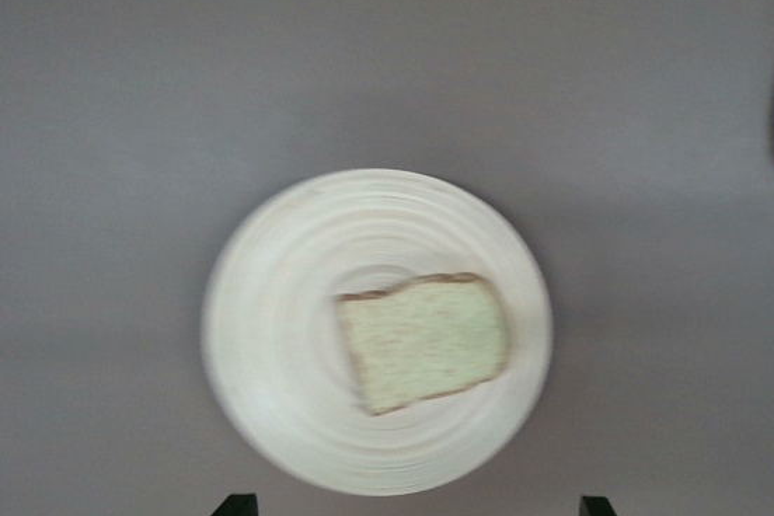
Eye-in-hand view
Question: Determine the physical width of the plate.
Answer: Roughly 32 cm

Question: What's the camera depth reading for the plate?
Answer: Roughly 49 cm

